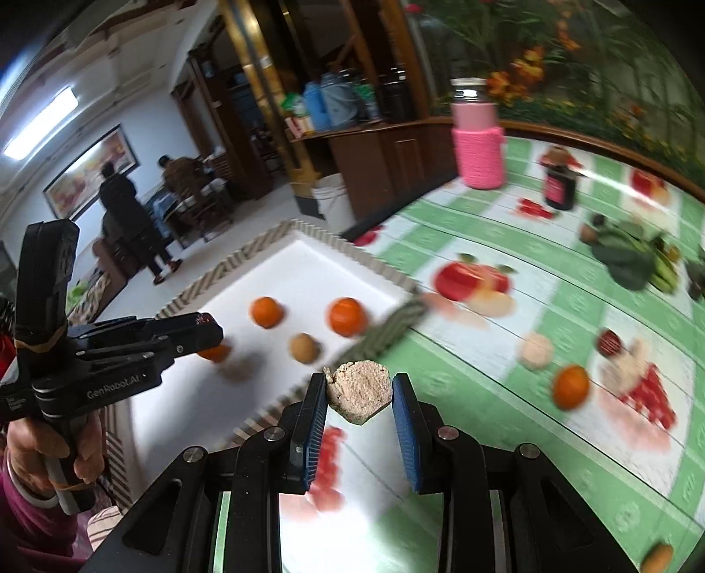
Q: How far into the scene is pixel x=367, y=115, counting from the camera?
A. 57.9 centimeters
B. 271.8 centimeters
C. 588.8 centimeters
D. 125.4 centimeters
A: D
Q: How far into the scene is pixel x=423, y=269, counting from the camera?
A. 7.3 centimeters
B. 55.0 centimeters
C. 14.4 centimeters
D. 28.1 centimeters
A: D
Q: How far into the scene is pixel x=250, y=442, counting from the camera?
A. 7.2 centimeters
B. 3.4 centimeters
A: A
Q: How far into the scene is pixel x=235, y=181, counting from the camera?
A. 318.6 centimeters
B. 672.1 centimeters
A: A
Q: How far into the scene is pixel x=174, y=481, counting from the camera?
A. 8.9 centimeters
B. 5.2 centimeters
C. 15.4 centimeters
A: B
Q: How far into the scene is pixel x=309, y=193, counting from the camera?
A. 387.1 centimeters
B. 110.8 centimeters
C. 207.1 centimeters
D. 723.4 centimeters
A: C
